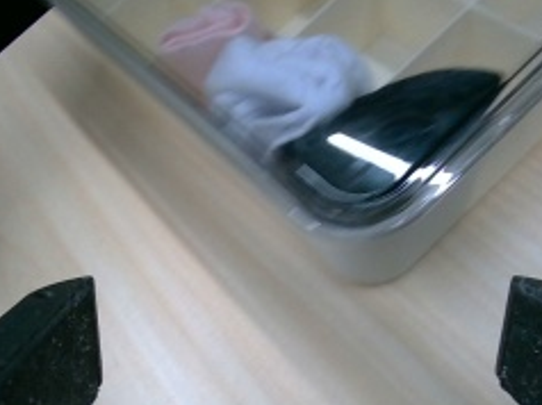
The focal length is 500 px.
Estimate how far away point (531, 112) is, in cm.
19.0
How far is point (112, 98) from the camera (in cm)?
33.9
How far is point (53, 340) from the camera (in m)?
0.076
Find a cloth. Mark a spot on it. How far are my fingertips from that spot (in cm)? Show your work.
Where the fingertips would meet: pixel (295, 299), depth ≈ 11.2 cm
Cloth: pixel (283, 83), depth ≈ 18.9 cm
Ahead = object depth - fingertip depth = 18.9 - 11.2 = 7.7 cm
Right of the fingertips ≈ 0.1 cm
Down from the fingertips ≈ -7.8 cm
Distance = √(ahead² + right² + down²) = √(7.7² + 0.1² + (-7.8)²) = 11.0 cm
